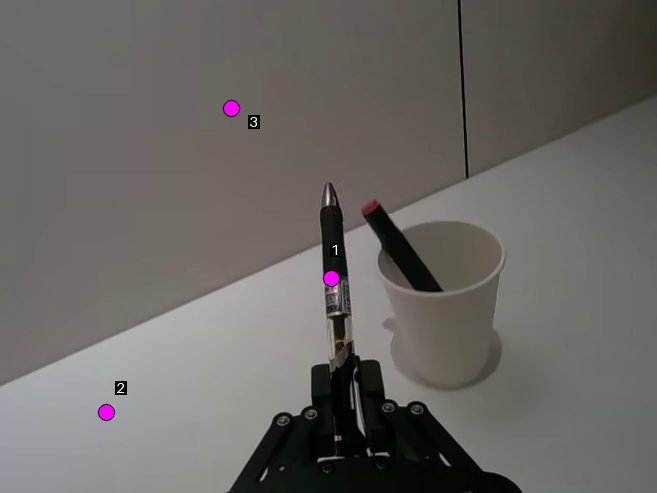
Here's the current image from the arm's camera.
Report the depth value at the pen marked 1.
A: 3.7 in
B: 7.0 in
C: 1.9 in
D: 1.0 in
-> B
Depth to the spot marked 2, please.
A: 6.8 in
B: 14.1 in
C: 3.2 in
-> B
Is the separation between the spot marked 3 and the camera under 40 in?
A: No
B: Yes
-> B
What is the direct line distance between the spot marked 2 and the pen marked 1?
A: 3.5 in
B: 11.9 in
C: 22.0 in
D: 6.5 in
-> B
